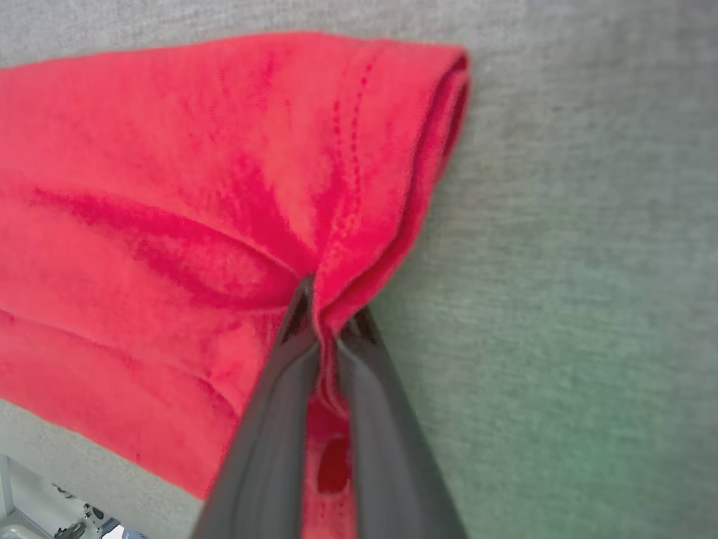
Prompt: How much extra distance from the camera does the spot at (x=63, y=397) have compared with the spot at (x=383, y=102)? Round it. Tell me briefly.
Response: Depth-wise, the spot at (x=63, y=397) exceeds the spot at (x=383, y=102) by 8 cm.

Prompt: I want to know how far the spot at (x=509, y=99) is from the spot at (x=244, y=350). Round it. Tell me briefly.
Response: The distance of the spot at (x=509, y=99) from the spot at (x=244, y=350) is about 9 cm.

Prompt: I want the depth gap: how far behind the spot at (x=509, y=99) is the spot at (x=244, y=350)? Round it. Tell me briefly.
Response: Depth-wise, the spot at (x=244, y=350) exceeds the spot at (x=509, y=99) by 3 cm.

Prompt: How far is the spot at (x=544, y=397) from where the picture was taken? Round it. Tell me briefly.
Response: From the lens, the spot at (x=544, y=397) is about 9 cm away.

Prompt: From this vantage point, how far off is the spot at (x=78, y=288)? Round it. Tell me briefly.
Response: The spot at (x=78, y=288) lies at roughly 12 cm from the camera.

